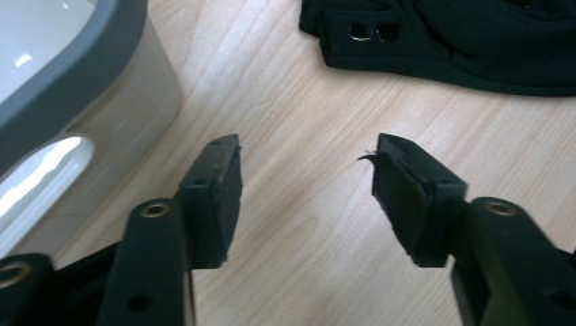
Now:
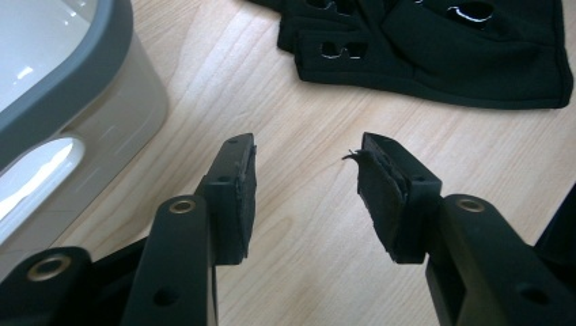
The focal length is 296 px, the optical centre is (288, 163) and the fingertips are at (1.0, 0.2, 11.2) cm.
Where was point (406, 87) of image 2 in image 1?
[441, 73]
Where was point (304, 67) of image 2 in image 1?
[331, 51]
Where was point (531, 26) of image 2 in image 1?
out of view
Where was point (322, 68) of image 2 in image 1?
[351, 53]
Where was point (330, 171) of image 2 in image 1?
[359, 167]
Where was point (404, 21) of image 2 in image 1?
out of view
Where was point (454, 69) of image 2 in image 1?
[495, 53]
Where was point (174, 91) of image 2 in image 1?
[187, 79]
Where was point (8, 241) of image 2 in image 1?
[16, 248]
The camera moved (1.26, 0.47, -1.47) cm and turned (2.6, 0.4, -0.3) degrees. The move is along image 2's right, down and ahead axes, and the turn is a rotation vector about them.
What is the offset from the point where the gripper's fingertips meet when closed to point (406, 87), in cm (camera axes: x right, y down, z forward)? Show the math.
Same point in image 1: (441, 73)
Lens distortion: small
With the camera's turn undone = (441, 73) rotated by (-2.6, -0.4, 0.3) degrees = (437, 89)
Parallax in x = 437 − 406 = 31 px
Pixels from centre = 437 − 288 = 149 px
Depth = (focal length × move right − pixels from centre × move ahead) ÷ parallax = (296 × 1.26 − 149 × (-1.47)) ÷ 31 = (372.96 − (-219.03)) ÷ 31 = 591.99 ÷ 31 = 19.1 cm
Right of the camera = (x − centre x) × depth ÷ focal length = (406 − 288) × 19.1 ÷ 296 = 7.6 cm
Down from the camera = (y − centre y) × depth ÷ focal length = (87 − 163) × 19.1 ÷ 296 = -4.9 cm
From the fingertips = (right, down, depth) − fingertips = (7.6, -4.9, 19.1) − (1.0, 0.2, 11.2) = (6.6, -5.1, 7.9) cm
If I closed now, would that point be between the fingertips? no
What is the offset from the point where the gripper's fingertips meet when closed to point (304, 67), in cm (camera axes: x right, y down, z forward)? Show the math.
Same point in image 1: (331, 51)
Lens distortion: small
With the camera's turn undone = (331, 51) rotated by (-2.6, -0.4, 0.3) degrees = (329, 66)
Parallax in x = 329 − 304 = 25 px
Pixels from centre = 329 − 288 = 41 px
Depth = (focal length × move right − pixels from centre × move ahead) ÷ parallax = (296 × 1.26 − 41 × (-1.47)) ÷ 25 = (372.96 − (-60.27)) ÷ 25 = 433.23 ÷ 25 = 17.3 cm
Right of the camera = (x − centre x) × depth ÷ focal length = (304 − 288) × 17.3 ÷ 296 = 0.9 cm
Down from the camera = (y − centre y) × depth ÷ focal length = (67 − 163) × 17.3 ÷ 296 = -5.6 cm
From the fingertips = (right, down, depth) − fingertips = (0.9, -5.6, 17.3) − (1.0, 0.2, 11.2) = (-0.1, -5.8, 6.1) cm
If I closed now, would that point be between the fingertips? no
